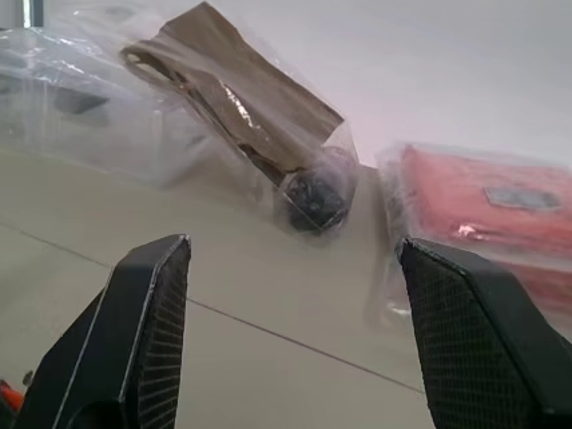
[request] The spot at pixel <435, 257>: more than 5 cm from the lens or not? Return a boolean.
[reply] True
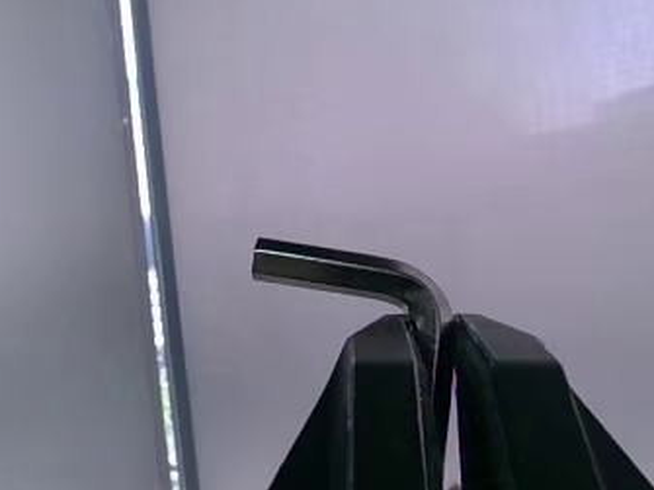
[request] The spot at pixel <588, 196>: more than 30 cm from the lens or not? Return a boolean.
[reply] True
